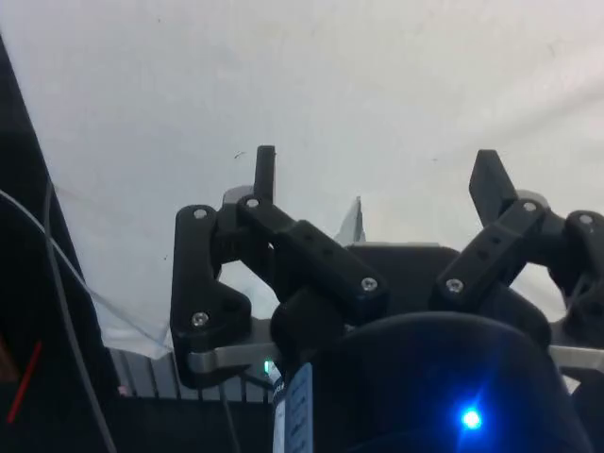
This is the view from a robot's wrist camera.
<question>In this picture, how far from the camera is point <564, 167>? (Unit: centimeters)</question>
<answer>Somewhere near 66.4 centimeters.</answer>
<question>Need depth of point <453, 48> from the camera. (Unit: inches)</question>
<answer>Estimated at 22.4 inches.</answer>
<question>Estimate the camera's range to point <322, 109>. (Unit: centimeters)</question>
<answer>62.3 centimeters.</answer>
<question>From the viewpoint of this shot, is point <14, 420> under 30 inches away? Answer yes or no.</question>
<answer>No</answer>
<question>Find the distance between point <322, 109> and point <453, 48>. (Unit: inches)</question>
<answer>Somewhere around 5.8 inches.</answer>
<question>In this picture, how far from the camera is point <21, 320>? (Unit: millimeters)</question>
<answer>Estimated at 1044 millimeters.</answer>
